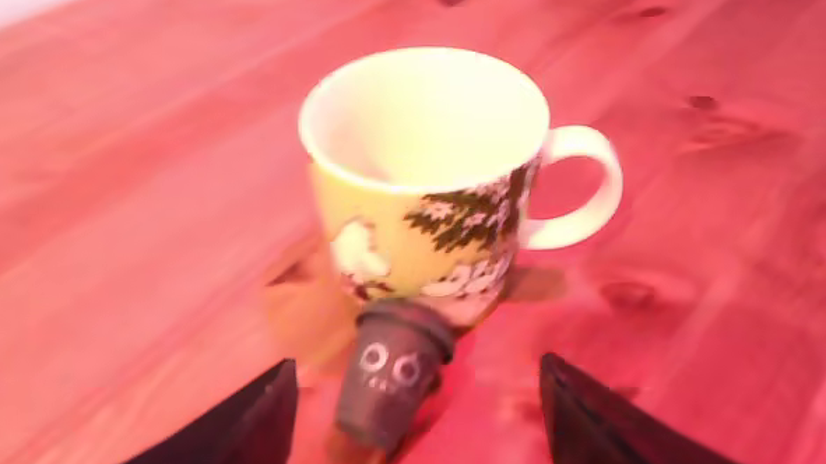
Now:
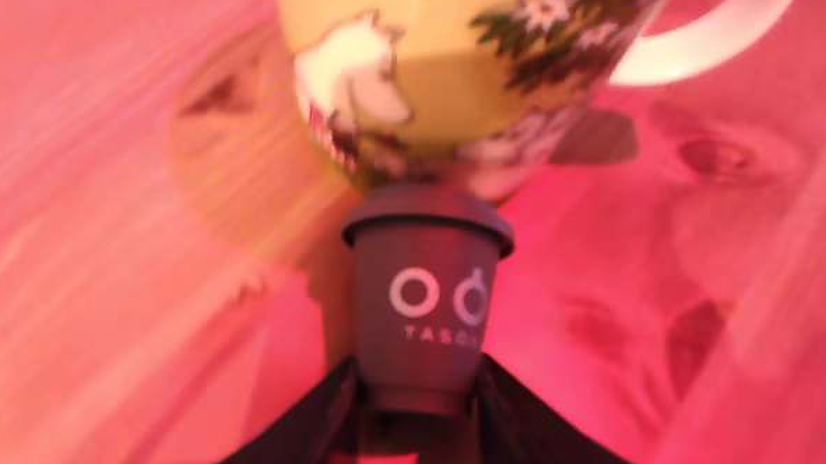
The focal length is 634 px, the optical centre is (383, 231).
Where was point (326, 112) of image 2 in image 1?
[346, 274]
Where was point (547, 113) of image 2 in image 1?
[469, 265]
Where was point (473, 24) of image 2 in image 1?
[405, 219]
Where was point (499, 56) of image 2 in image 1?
[424, 234]
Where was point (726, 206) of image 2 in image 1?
[632, 325]
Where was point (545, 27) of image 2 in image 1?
[442, 218]
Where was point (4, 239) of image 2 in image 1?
[161, 363]
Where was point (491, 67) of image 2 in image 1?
[422, 240]
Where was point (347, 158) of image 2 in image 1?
[363, 301]
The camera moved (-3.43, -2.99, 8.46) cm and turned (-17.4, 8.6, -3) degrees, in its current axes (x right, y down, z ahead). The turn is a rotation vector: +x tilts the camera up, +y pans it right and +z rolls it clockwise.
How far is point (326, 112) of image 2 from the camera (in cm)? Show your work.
Same point in image 1: (346, 274)
Lens distortion: small
Corrected for the turn = (346, 274) rotated by (17.4, -8.6, 3) degrees = (249, 72)
Parallax in x = 249 − 326 = -77 px
Pixels from centre = 249 − 383 = -134 px
Depth = (focal length × move right − pixels from centre × move ahead) ÷ parallax = (634 × (-3.43) − (-134) × 8.46) ÷ (-77) = (-2174.62 − (-1133.64)) ÷ (-77) = -1040.98 ÷ (-77) = 13.5 cm
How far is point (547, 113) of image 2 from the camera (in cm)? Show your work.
Same point in image 1: (469, 265)
Lens distortion: small
Corrected for the turn = (469, 265) rotated by (17.4, -8.6, 3) degrees = (377, 71)
Parallax in x = 377 − 547 = -170 px
Pixels from centre = 377 − 383 = -6 px
Depth = (focal length × move right − pixels from centre × move ahead) ÷ parallax = (634 × (-3.43) − (-6) × 8.46) ÷ (-170) = (-2174.62 − (-50.76)) ÷ (-170) = -2123.86 ÷ (-170) = 12.5 cm
